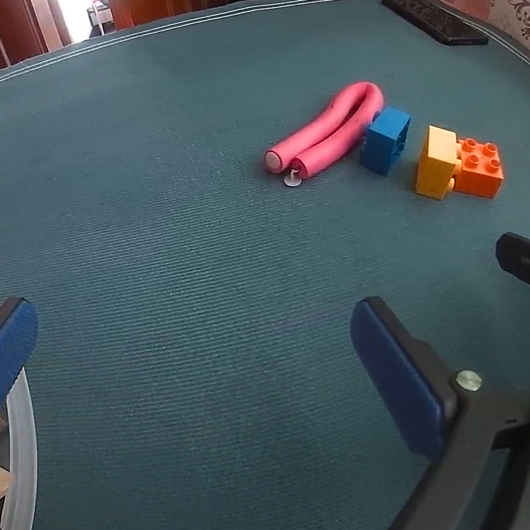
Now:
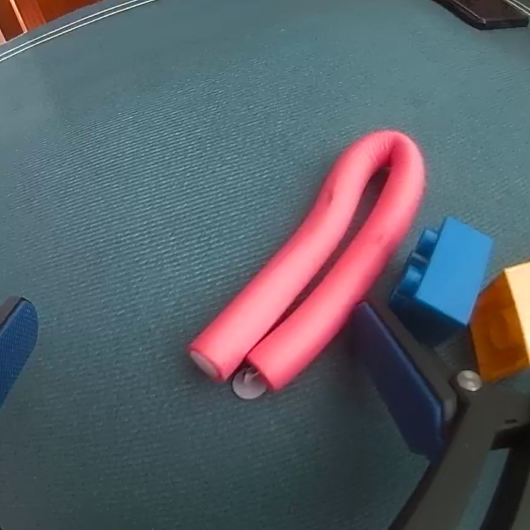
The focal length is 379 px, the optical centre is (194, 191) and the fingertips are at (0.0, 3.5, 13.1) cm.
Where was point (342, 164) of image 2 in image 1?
[340, 94]
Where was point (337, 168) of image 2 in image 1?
[337, 96]
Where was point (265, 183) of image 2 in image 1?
[300, 107]
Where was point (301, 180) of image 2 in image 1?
[319, 105]
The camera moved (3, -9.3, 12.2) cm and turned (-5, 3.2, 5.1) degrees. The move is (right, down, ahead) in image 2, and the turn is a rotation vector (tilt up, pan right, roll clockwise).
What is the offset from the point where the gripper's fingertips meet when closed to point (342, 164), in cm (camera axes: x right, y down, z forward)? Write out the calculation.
In image 1: (340, 94)
Lens distortion: too large to triangulate
Estimated depth ≈ 13.7 cm
Right of the camera ≈ 5.7 cm
Down from the camera ≈ -1.1 cm
Offset = (right, down, depth) − fingertips = (5.7, -1.1, 13.7) − (0.0, 3.5, 13.1) = (5.7, -4.6, 0.6) cm
If I closed now, would that point be between the fingertips? no
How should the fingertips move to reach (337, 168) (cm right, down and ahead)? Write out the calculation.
In image 1: (337, 96)
Lens distortion: too large to triangulate
Estimated depth ≈ 13.7 cm
Right of the camera ≈ 5.5 cm
Down from the camera ≈ -0.9 cm
Offset = (right, down, depth) − fingertips = (5.5, -0.9, 13.7) − (0.0, 3.5, 13.1) = (5.5, -4.4, 0.6) cm
If I closed now, would that point be between the fingertips? no
